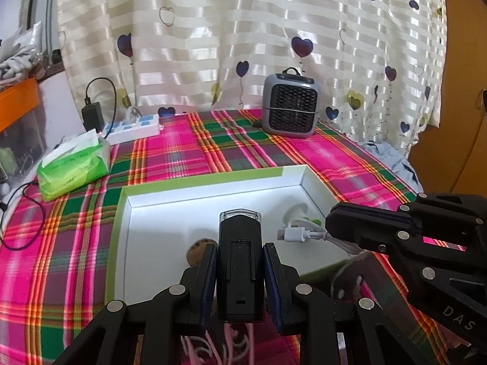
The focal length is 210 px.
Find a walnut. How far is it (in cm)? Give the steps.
Location: (195, 252)
Opposite edges: (188, 263), (209, 238)
Size in the image = √((209 − 188)² + (263 − 238)²) = 33 px
Actual size ≈ 3.0 cm
Distance = focal length × actual size ÷ size in the image = 210 × 3.0 ÷ 33 = 19.1 cm
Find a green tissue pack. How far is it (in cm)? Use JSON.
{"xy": [74, 166], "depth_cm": 25.2}
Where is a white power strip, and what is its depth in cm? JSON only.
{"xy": [131, 131], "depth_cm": 37.9}
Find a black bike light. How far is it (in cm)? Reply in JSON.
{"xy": [239, 261], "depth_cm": 10.7}
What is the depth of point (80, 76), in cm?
31.9
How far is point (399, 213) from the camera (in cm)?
9.3
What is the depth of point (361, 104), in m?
0.600
